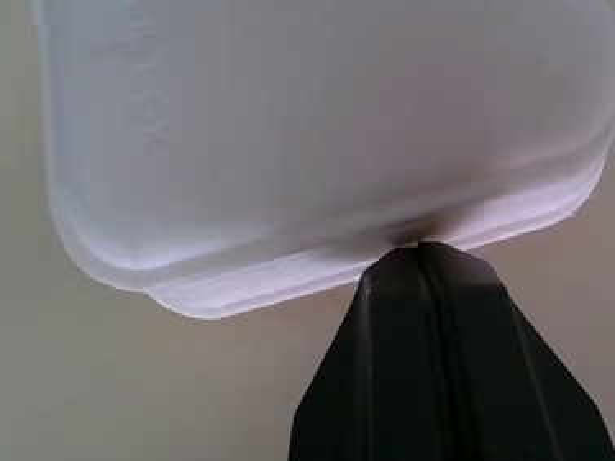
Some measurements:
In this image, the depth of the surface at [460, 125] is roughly 3.4 inches.
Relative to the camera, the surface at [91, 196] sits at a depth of 3.6 inches.
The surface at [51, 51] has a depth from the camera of 4.0 inches.
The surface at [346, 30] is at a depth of 3.6 inches.
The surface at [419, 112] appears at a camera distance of 3.4 inches.
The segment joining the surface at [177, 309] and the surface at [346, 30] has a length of 2.0 inches.
